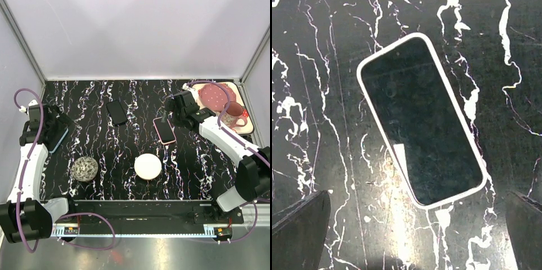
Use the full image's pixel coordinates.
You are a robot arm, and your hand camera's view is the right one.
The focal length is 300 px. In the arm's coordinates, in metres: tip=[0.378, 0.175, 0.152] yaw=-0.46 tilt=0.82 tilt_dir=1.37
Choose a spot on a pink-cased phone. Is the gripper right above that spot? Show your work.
Pink-cased phone: pixel (421, 120)
Where the gripper would land: (456, 168)
Error right in the image ≈ -0.031 m
Error up in the image ≈ 0.044 m
Image right, in the arm's axes = (cos(yaw), sin(yaw)) = (cos(-0.46), sin(-0.46)) = (0.896, -0.444)
Image up, in the arm's axes = (-sin(yaw), cos(yaw)) = (0.444, 0.896)
Move = error right · image right + error up · image up = -0.031 · (0.896, -0.444) + 0.044 · (0.444, 0.896) = (-0.008, 0.053) m
New position = tip + move = (0.378, 0.175) + (-0.008, 0.053) = (0.370, 0.228) m
Length of the move = √((-0.008)² + 0.053²) = 0.054 m
Lined up (within 0.02 m)? 0.054 ≥ 0.02, so no
